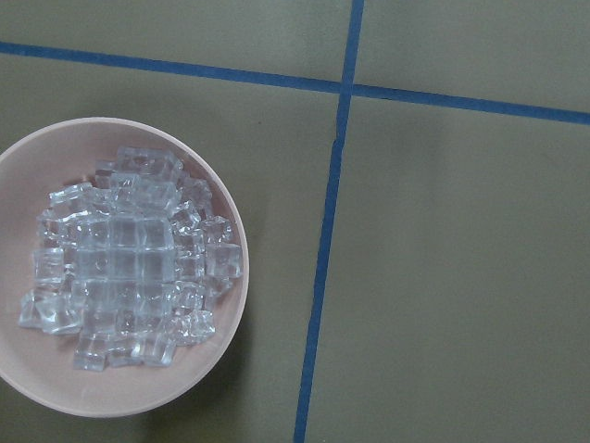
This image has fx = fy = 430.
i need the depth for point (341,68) Around 37.4 cm.
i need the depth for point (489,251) Around 37.3 cm.
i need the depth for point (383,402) Around 37.9 cm.
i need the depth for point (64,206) Around 32.9 cm.
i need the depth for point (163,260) Around 32.4 cm.
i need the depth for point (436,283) Around 37.6 cm.
